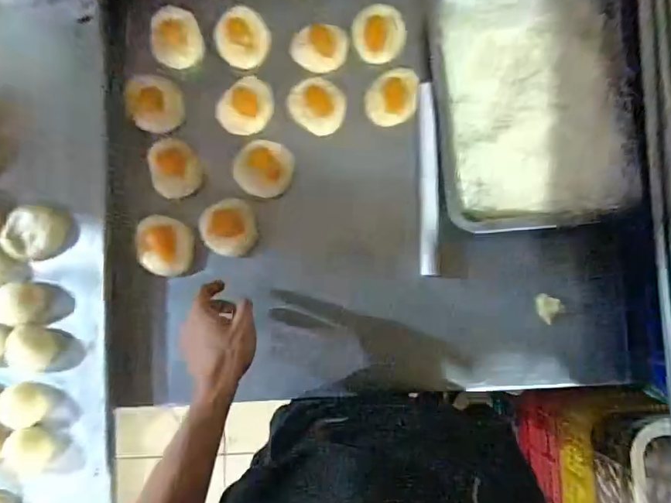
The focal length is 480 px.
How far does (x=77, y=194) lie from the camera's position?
0.709 m

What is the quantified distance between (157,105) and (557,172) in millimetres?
535

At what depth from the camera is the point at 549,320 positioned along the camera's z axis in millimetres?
593

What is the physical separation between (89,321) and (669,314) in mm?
702

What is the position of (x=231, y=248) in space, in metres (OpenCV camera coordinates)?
(-0.134, -0.001, 0.642)

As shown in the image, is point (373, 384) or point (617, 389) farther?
point (617, 389)

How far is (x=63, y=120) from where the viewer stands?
2.376 ft

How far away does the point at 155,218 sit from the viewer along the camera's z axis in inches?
25.55

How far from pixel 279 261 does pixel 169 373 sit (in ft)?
0.680

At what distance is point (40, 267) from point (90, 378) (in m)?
0.159

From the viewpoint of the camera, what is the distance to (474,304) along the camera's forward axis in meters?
0.615

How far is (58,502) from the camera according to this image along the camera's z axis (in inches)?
24.06

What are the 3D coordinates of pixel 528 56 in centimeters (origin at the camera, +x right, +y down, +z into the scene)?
(25.3, -25.0, 62.4)

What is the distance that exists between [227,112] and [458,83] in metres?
0.310

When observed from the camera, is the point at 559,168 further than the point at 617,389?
No

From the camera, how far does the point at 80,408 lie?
2.075 ft

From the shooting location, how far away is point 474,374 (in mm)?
600

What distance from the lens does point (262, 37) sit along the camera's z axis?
69.9 centimetres

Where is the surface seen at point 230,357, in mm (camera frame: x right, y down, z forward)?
(-106, 111, 490)

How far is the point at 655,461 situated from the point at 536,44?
1.963ft

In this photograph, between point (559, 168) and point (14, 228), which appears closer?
point (559, 168)
